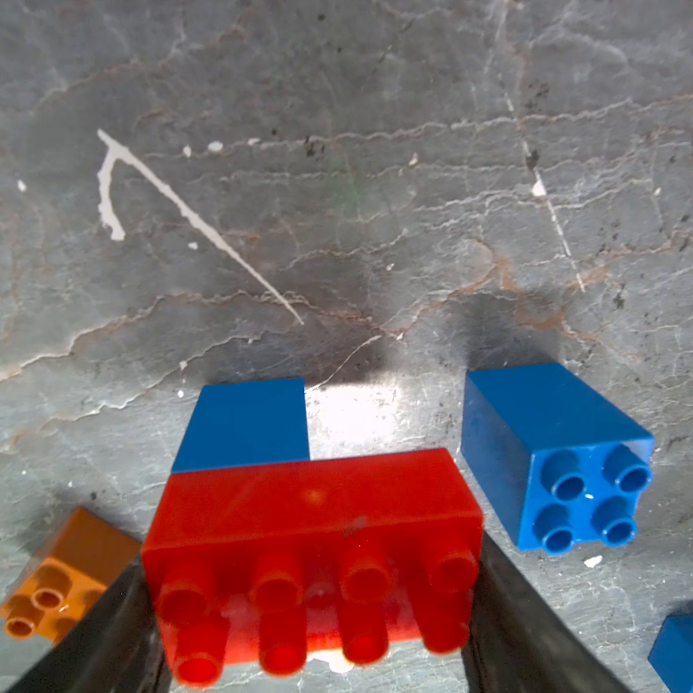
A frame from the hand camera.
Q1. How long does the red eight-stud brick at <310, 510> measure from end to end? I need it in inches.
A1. 2.4

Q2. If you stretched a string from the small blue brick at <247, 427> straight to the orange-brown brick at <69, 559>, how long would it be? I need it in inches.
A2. 3.0

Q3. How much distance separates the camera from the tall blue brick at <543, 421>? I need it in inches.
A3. 4.0

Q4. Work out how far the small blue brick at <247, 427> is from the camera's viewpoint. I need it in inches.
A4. 4.0

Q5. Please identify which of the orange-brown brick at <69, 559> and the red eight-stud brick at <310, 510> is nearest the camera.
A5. red eight-stud brick

